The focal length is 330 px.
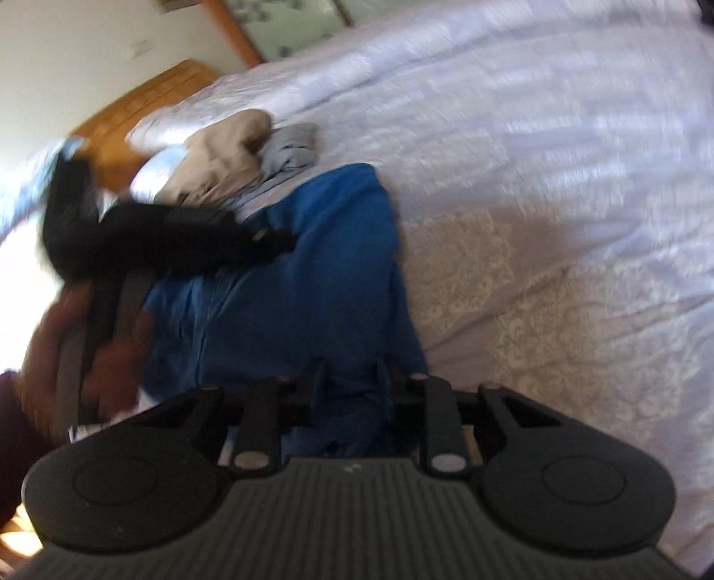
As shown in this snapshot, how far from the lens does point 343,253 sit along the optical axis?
0.196m

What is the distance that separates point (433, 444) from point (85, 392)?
0.175 meters

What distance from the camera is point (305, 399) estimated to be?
0.293ft

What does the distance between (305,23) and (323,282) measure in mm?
2215

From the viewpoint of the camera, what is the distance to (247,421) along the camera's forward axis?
2.80 inches

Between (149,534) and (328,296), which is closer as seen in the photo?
(149,534)

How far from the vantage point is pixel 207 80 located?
57.15 inches

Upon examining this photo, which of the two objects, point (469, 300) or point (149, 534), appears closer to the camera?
point (149, 534)

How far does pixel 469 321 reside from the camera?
0.527ft

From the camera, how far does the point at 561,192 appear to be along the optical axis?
181 millimetres

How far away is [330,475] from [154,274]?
0.150 m

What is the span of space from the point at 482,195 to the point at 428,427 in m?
0.192

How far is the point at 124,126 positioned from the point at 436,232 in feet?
4.836

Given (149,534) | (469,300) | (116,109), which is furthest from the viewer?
(116,109)

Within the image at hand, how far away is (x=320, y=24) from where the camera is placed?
5.271 ft

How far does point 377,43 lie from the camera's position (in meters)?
0.608

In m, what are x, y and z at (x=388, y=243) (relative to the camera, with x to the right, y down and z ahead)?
(0.022, -0.026, 0.195)

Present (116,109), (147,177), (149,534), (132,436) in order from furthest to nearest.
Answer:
1. (116,109)
2. (147,177)
3. (132,436)
4. (149,534)

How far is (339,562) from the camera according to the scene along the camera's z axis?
35 millimetres

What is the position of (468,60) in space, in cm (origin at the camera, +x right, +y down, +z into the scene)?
(21.0, -40.5, 46.4)

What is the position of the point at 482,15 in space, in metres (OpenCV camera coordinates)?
(0.275, -0.567, 0.478)

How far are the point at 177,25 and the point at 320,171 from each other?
2.000 metres
